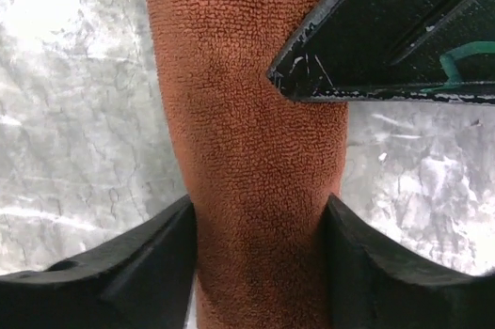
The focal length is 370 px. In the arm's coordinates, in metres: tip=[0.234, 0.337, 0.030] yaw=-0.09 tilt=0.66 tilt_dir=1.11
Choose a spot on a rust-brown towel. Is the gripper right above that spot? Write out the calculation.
Rust-brown towel: pixel (261, 156)
Going straight down, the gripper lands at: (260, 199)
Gap right in the image ≈ -0.005 m
Gap up in the image ≈ 0.026 m
Image right, in the arm's axes = (cos(yaw), sin(yaw)) = (cos(-0.09), sin(-0.09)) = (0.996, -0.090)
Image up, in the arm's axes = (-sin(yaw), cos(yaw)) = (0.090, 0.996)
Move = gap right · image right + gap up · image up = -0.005 · (0.996, -0.090) + 0.026 · (0.090, 0.996) = (-0.003, 0.026) m
Target = tip + move = (0.234, 0.337) + (-0.003, 0.026) = (0.231, 0.363) m
Length of the move = √((-0.003)² + 0.026²) = 0.026 m
Lined up (within 0.02 m)? 0.026 ≥ 0.02, so no
